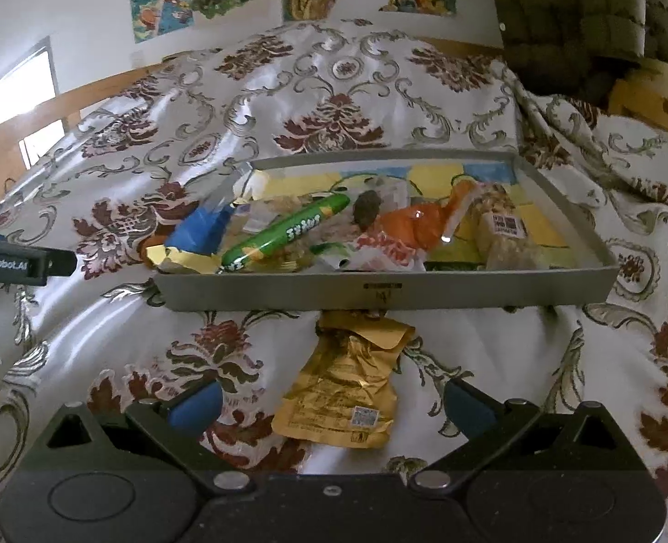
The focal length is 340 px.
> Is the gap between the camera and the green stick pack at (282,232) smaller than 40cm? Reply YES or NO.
YES
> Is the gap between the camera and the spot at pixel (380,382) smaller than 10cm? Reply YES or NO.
NO
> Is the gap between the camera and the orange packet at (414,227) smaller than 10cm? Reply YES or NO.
NO
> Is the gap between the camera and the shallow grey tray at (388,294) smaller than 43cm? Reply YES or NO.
YES
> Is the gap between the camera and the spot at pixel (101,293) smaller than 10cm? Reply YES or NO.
NO
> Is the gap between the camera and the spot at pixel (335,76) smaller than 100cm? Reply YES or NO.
YES
